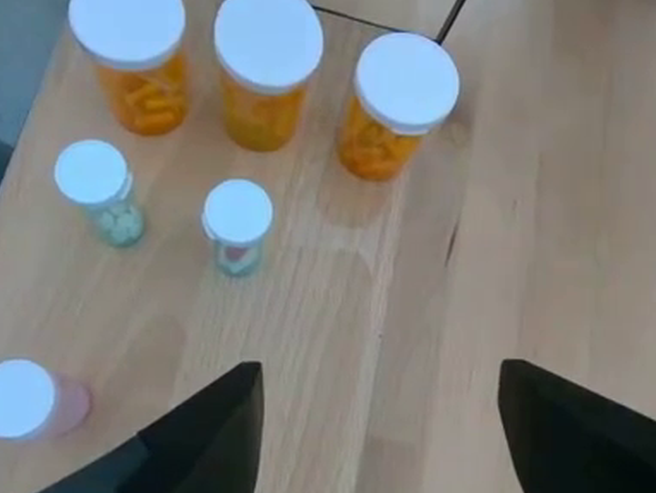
Along the line the hand is pointing, how far ahead of the fingertips does the small yellow bottle @ (x=270, y=38) lie, in centimeters? A rough figure will do.
Answer: The forward offset of the small yellow bottle @ (x=270, y=38) from the gripper's fingertips along the approach axis is 16 cm.
What's the left-right separation from the fingertips to the white cap @ (x=124, y=18), in centimeters? A rough figure will do.
Answer: The lateral shift required before the jaws line up with the white cap @ (x=124, y=18) is 10 cm left.
What's the range from the camera to the small white-capped bottle @ (x=95, y=181), in centimeters? A rough figure will do.
Answer: From the lens, the small white-capped bottle @ (x=95, y=181) is about 21 cm away.
Do I correct left or right to get aligned with the small yellow bottle @ (x=270, y=38)?
Answer: Compared with the jaws, the small yellow bottle @ (x=270, y=38) is off to the left.
